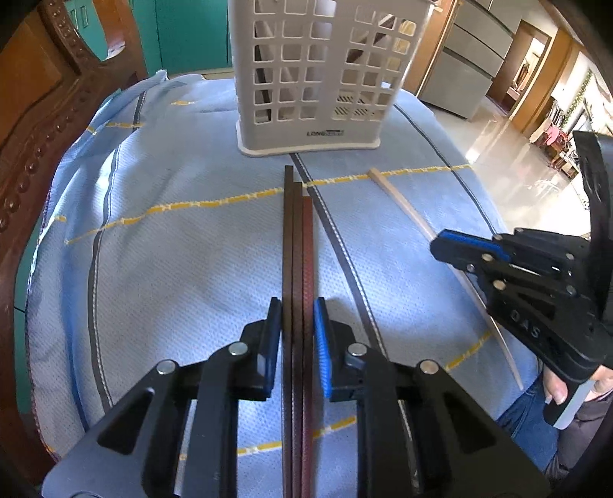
I'd like the distance from the camera to the white slotted utensil holder at (310,77). Measure in centimetres. Round it. 13 cm.
From this vantage point, how far off is pixel (292,253) (centimetres)? Round it. 14 cm.
Depth-wise, pixel (218,310) or pixel (182,84): which comes first? Pixel (218,310).
In this picture, how far from the camera is pixel (228,204) (centimetres)? Round it. 15 cm.
